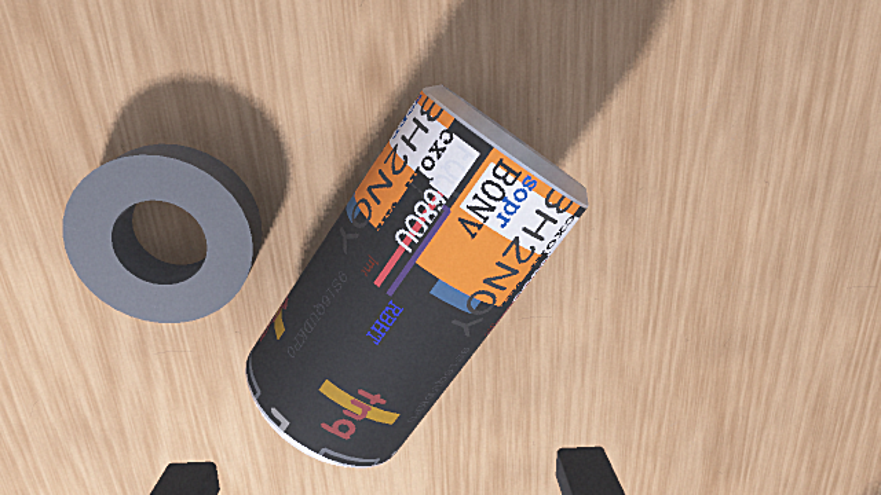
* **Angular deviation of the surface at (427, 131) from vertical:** 32 degrees
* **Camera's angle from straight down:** 22 degrees
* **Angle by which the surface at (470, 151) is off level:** 30 degrees
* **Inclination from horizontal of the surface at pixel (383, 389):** 7 degrees
